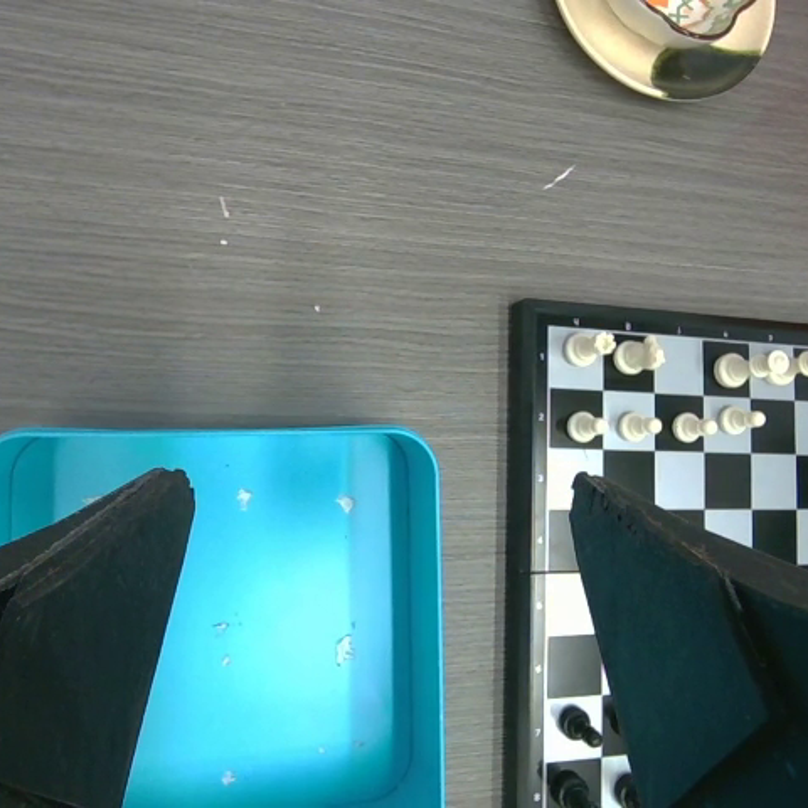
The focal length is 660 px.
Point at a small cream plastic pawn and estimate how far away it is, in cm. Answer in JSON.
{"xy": [689, 428], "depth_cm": 35.7}
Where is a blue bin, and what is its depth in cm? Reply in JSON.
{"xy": [297, 697], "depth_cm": 32.0}
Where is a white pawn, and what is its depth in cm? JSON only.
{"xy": [584, 349], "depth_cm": 34.2}
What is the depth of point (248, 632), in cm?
31.6
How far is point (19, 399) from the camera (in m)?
0.297
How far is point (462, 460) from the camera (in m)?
0.347
